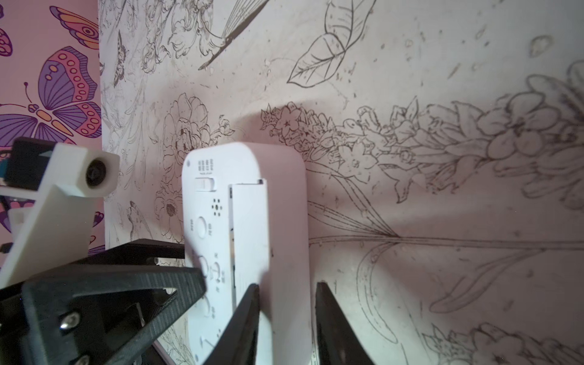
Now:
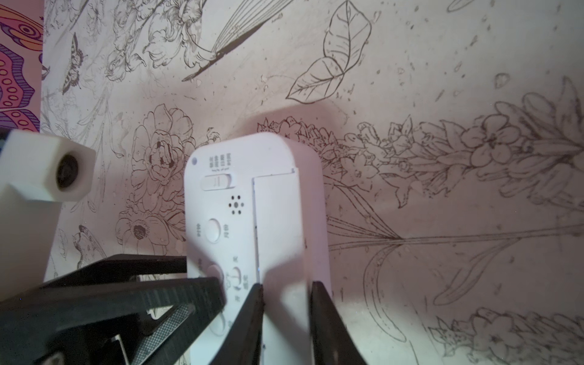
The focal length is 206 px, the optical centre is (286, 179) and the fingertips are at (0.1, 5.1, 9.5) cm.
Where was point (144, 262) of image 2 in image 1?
[157, 248]
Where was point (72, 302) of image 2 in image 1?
[86, 277]
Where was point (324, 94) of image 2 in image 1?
[324, 76]
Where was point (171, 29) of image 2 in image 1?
[189, 18]
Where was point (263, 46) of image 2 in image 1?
[267, 27]
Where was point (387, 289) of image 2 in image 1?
[381, 287]
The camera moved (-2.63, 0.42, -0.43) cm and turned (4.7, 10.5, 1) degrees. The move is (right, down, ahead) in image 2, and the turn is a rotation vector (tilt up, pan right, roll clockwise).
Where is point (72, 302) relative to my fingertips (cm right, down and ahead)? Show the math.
Same point in image 1: (86, 277)
Lens distortion: small
Without the rotation = (86, 277) rotated by (-4.7, -10.5, -1) degrees = (-17, 332)
Shift in x = -17 − 72 = -89 px
Pixels from centre = -17 − 286 = -303 px
Depth = (focal length × move right − pixels from centre × move ahead) / shift = (206 × (-2.63) − (-303) × (-0.43)) / (-89) = (-541.78 − 130.29) / (-89) = -672.07 / (-89) = 7.6 cm
Right of the camera ≈ -8.0 cm
Down from the camera ≈ 4.3 cm
From the fingertips = (right, down, depth) − fingertips = (-8.0, 4.3, 7.6) − (0.1, 5.1, 9.5) = (-8.1, -0.8, -1.9) cm
Between the fingers? no
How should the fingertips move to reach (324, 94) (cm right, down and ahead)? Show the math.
Same point in image 1: (324, 76)
Lens distortion: small
Without the rotation = (324, 76) rotated by (-4.7, -10.5, -1) degrees = (284, 97)
Shift in x = 284 − 324 = -40 px
Pixels from centre = 284 − 286 = -2 px
Depth = (focal length × move right − pixels from centre × move ahead) / shift = (206 × (-2.63) − (-2) × (-0.43)) / (-40) = (-541.78 − 0.86) / (-40) = -542.64 / (-40) = 13.6 cm
Right of the camera ≈ 2.5 cm
Down from the camera ≈ -5.2 cm
From the fingertips = (right, down, depth) − fingertips = (2.5, -5.2, 13.6) − (0.1, 5.1, 9.5) = (2.4, -10.3, 4.1) cm
Between the fingers? no
